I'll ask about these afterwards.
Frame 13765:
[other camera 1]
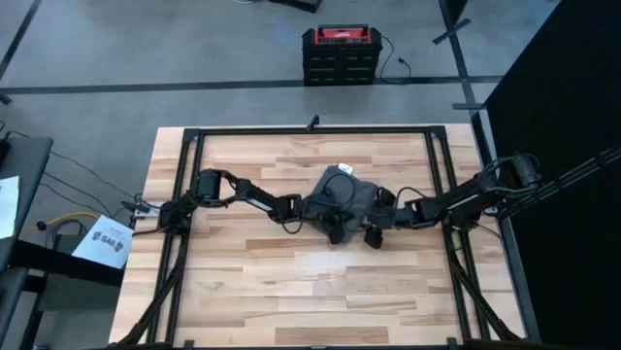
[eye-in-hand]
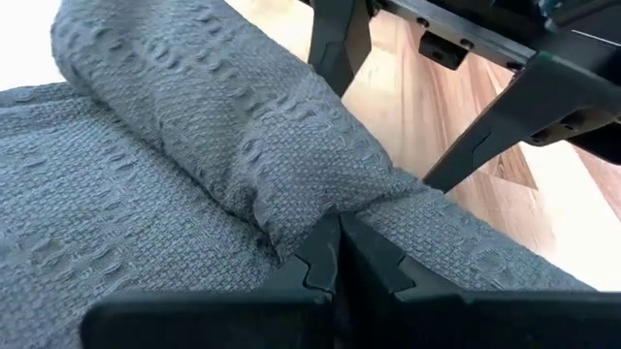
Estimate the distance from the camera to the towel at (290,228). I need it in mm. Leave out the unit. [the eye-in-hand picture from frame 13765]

97

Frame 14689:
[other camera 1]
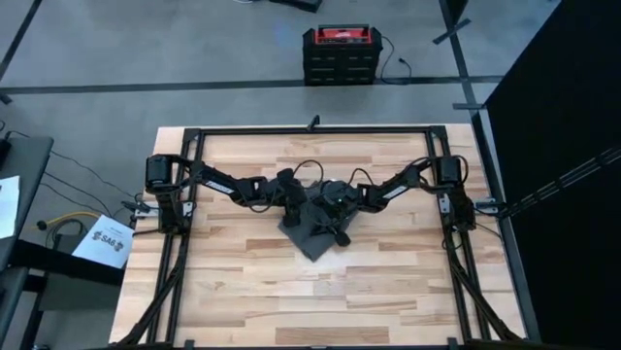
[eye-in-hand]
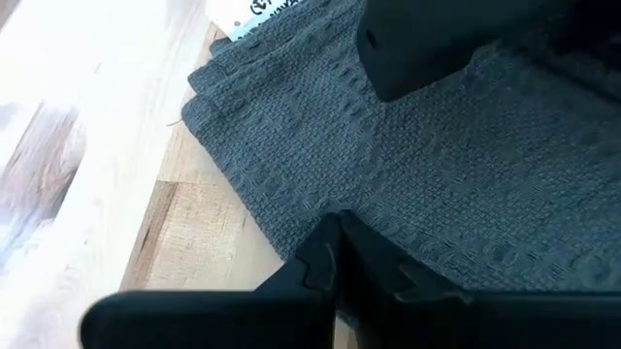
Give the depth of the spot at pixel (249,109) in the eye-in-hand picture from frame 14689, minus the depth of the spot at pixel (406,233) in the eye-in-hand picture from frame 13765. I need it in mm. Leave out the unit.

27

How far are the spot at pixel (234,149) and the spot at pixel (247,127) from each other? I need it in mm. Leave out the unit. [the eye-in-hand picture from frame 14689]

10

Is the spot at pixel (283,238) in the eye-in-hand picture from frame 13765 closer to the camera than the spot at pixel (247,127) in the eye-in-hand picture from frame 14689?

yes

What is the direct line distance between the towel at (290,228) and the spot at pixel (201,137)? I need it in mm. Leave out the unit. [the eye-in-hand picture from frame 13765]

46

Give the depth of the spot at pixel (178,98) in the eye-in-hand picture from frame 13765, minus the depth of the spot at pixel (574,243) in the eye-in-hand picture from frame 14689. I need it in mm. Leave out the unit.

24

